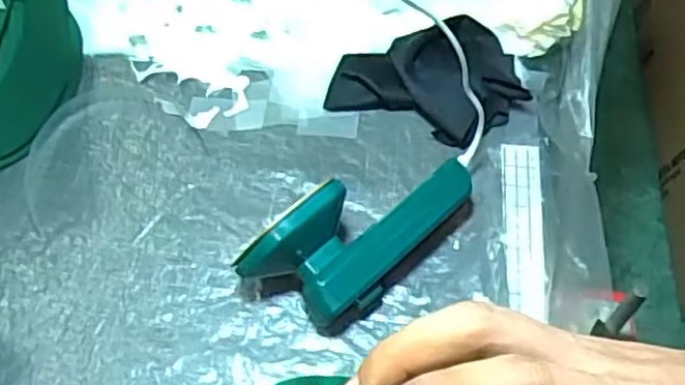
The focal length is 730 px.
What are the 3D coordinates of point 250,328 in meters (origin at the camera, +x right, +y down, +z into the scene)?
(-0.069, 0.102, 0.550)

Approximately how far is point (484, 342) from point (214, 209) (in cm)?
40.8

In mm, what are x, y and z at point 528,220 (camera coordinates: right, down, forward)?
(150, 23, 592)

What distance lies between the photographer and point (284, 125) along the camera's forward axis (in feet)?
2.126

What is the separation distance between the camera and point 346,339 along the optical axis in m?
0.547

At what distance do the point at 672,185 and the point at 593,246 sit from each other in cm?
101.9

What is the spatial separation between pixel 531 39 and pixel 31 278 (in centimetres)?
48.4

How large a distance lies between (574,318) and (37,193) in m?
0.450

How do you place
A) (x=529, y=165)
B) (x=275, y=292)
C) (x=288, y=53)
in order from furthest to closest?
(x=288, y=53) → (x=529, y=165) → (x=275, y=292)

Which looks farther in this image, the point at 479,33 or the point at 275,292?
the point at 479,33

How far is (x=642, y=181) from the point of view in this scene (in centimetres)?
160.1

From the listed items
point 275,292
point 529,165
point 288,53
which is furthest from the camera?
point 288,53

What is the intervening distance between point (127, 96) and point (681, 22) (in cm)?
130.8

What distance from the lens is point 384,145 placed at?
0.638 m

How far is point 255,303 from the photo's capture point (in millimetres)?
562

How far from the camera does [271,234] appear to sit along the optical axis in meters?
0.520

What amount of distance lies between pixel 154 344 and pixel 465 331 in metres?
0.369

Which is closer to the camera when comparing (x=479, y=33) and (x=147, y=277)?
(x=147, y=277)

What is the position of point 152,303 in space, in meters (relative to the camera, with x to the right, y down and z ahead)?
(-0.146, 0.086, 0.562)

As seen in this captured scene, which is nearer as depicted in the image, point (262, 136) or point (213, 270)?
point (213, 270)

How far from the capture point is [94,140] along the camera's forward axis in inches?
25.53

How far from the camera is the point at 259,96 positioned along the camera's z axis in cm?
66.8

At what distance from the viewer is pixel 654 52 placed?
5.511ft
